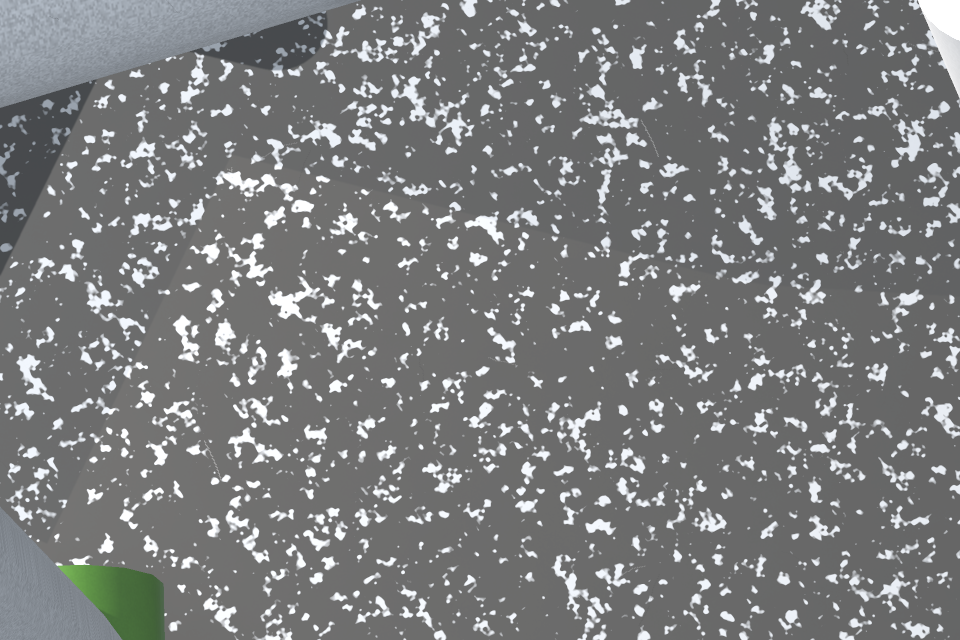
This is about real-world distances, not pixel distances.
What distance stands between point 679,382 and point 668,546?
0.062m

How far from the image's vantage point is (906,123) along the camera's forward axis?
4.139 feet

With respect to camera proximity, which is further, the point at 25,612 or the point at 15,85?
the point at 25,612

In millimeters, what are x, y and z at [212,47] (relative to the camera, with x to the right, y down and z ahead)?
(-100, -102, 1256)

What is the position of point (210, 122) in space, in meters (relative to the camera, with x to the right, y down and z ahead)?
(-0.100, -0.073, 1.247)

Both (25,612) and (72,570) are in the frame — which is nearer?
(25,612)

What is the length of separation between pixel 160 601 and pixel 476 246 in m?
0.223

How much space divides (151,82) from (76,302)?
0.090 m

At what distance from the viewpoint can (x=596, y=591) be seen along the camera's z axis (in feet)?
3.934

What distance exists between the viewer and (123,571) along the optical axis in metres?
1.059

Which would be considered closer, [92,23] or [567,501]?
[92,23]

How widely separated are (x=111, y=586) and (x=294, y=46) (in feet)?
0.914

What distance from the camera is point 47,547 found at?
3.915 feet

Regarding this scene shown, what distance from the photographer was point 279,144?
1.245 meters

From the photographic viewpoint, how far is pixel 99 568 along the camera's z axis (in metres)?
1.056

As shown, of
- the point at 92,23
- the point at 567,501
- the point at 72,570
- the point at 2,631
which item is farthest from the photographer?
the point at 567,501

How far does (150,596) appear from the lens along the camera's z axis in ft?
3.501

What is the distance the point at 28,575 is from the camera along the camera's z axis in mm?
920

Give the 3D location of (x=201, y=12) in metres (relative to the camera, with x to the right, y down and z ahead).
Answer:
(-0.053, -0.058, 0.635)

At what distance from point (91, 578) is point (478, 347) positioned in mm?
222

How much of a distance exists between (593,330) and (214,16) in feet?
1.975

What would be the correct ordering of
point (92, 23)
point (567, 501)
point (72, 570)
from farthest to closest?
point (567, 501) > point (72, 570) > point (92, 23)

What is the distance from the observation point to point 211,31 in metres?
0.641
